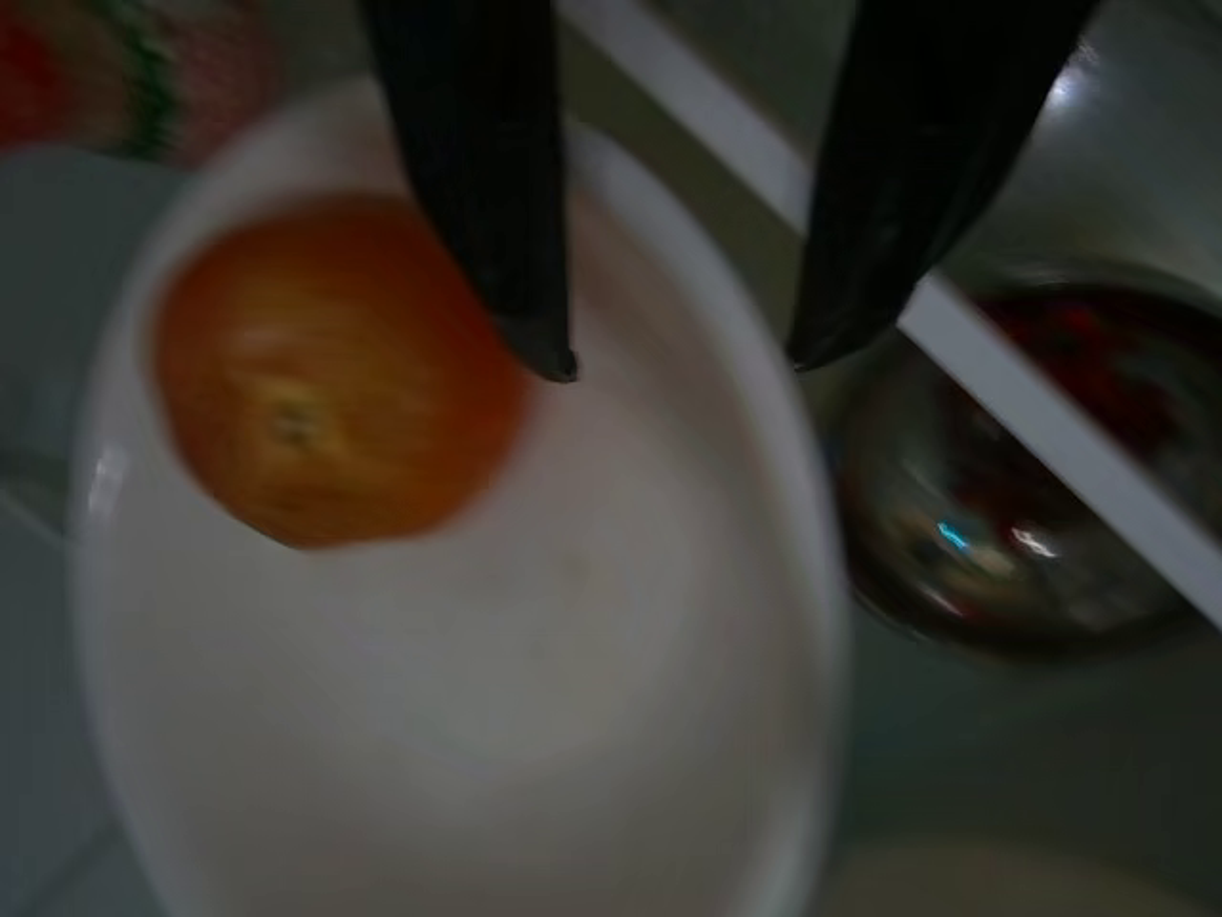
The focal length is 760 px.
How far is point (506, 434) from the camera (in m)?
0.139
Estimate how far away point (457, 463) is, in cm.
13.1
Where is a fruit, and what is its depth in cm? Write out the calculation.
Location: (331, 390)
Edges: (232, 230), (427, 529)
Apparent size = √((427 − 232)² + (529 − 230)²) = 357 px
Actual size ≈ 5.9 cm
Distance from the camera = focal length × actual size / apparent size = 760 × 5.9 / 357 = 12.6 cm
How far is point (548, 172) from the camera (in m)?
0.075
